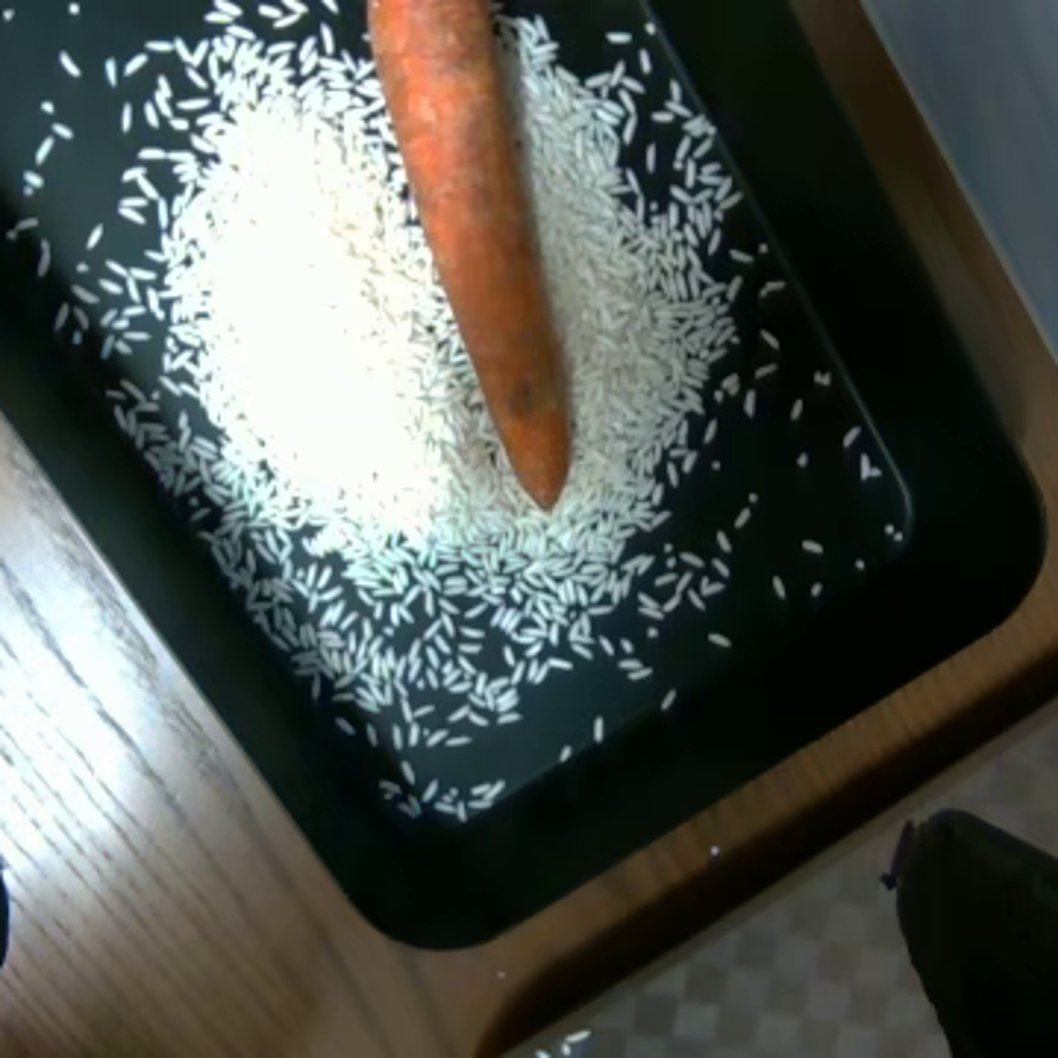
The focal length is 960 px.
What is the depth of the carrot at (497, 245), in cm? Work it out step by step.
True size ~ 2.4 cm
Endpoints: (437, 259), (537, 237)
Size in the image = sqrt((537 - 437)**2 + (259 - 237)**2) = 102 px
Distance = focal length * true size / size in the image = 960 * 2.4 / 102 = 22.6 cm
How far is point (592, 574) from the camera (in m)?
0.253
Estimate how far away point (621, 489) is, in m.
0.250
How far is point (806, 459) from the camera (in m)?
0.253
